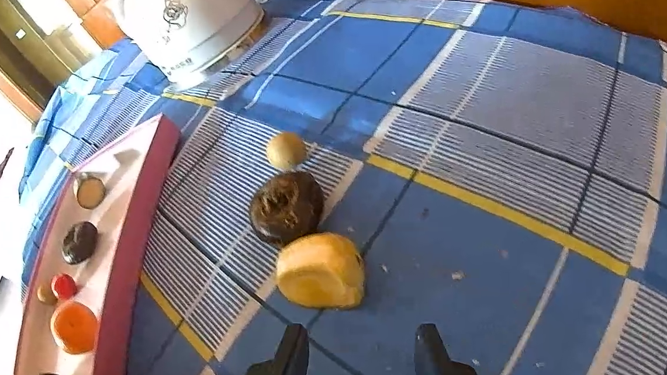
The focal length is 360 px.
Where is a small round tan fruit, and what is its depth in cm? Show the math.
Pixel: (284, 149)
Edge pixels: (269, 162), (302, 139)
Span in the image = √((302 − 269)² + (162 − 139)²) = 40 px
Physical span ≈ 2.6 cm
Distance = focal length × physical span ÷ span in the image = 360 × 2.6 ÷ 40 = 23.4 cm
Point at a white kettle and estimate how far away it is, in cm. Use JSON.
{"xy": [187, 7], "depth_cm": 28.4}
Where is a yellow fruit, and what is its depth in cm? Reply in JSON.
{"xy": [320, 271], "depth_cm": 16.8}
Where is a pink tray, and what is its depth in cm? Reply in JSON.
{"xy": [132, 165], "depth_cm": 32.2}
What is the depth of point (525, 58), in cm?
21.9
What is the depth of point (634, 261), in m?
0.14
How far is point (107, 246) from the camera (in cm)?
27.1
